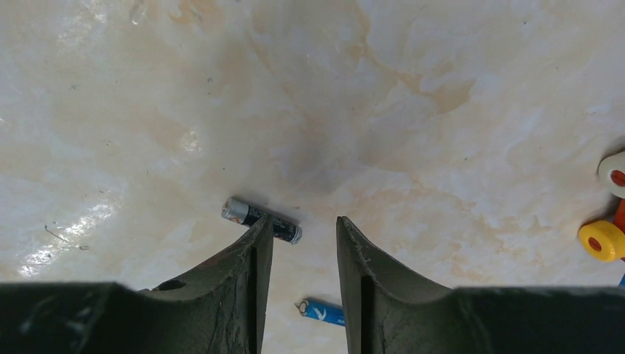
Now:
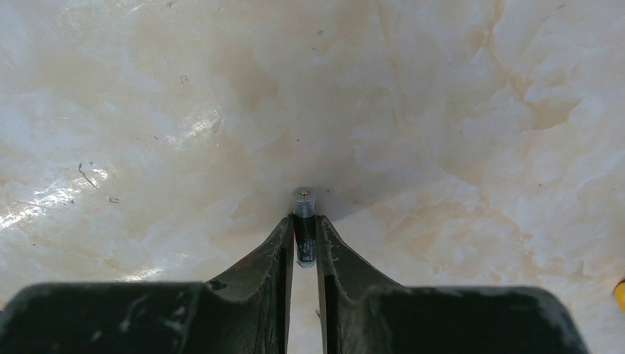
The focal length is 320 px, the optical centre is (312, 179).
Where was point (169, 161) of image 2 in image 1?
[119, 207]
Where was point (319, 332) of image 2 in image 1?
[305, 321]
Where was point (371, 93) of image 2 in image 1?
[274, 117]
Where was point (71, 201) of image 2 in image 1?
[48, 255]
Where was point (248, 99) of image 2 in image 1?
[168, 146]
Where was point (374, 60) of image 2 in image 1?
[266, 90]
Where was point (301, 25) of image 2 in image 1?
[191, 77]
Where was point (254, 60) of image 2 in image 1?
[161, 113]
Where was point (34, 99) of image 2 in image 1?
out of view
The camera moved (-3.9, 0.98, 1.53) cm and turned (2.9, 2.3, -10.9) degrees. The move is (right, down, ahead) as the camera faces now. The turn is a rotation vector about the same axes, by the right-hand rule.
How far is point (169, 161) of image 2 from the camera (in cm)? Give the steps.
In image 1: (119, 207)
Lens distortion: small
With the camera's turn undone = (119, 207) rotated by (-2.9, -2.3, 10.9) degrees = (97, 185)
Parallax in x = 97 - 169 = -72 px
Pixels from centre = 97 - 312 = -215 px
Depth = (focal length * move right - pixels from centre * move ahead) / parallax = (320 * (-3.9) - (-215) * 1.53) / (-72) = (-1248 - (-328.95)) / (-72) = -919.05 / (-72) = 12.8 cm
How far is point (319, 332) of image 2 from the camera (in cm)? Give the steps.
In image 1: (305, 321)
Lens distortion: small
With the camera's turn undone = (305, 321) rotated by (-2.9, -2.3, 10.9) degrees = (263, 336)
Parallax in x = 263 - 319 = -56 px
Pixels from centre = 263 - 312 = -49 px
Depth = (focal length * move right - pixels from centre * move ahead) / parallax = (320 * (-3.9) - (-49) * 1.53) / (-56) = (-1248 - (-74.97)) / (-56) = -1173.03 / (-56) = 20.9 cm
